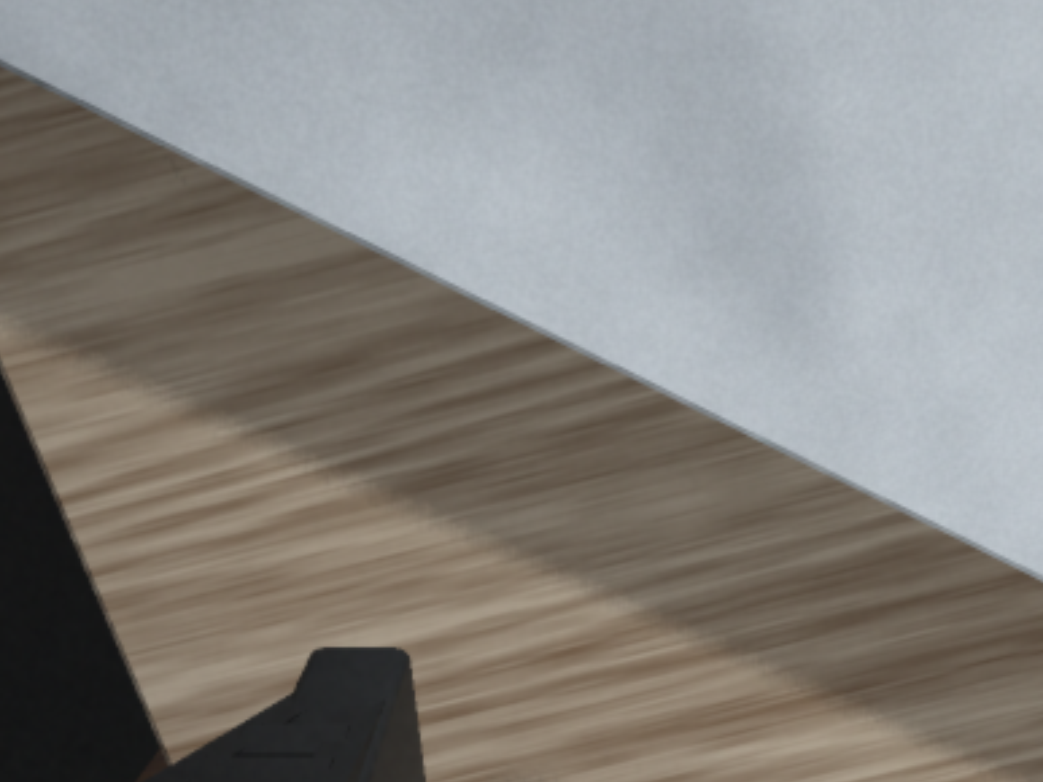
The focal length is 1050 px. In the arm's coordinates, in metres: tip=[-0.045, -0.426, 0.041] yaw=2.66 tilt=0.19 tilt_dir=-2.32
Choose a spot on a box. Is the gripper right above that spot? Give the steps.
Box: pixel (855, 155)
Going straight down, the gripper lands at: (672, 472)
Offset right in the picture ≈ 0.018 m
Offset up in the picture ≈ 0.054 m
Picture right, in the arm's axes = (cos(yaw), sin(yaw)) = (cos(2.66), sin(2.66)) = (-0.886, 0.463)
Picture up, in the arm's axes = (-sin(yaw), cos(yaw)) = (-0.463, -0.886)
Move = offset right · picture right + offset up · picture up = 0.018 · (-0.886, 0.463) + 0.054 · (-0.463, -0.886) = (-0.041, -0.040) m
Goal = tip + move = (-0.045, -0.426) + (-0.041, -0.040) = (-0.086, -0.466) m
Length of the move = √((-0.041)² + (-0.040)²) = 0.057 m
Lined up (within 0.02 m)? 0.057 ≥ 0.02, so no
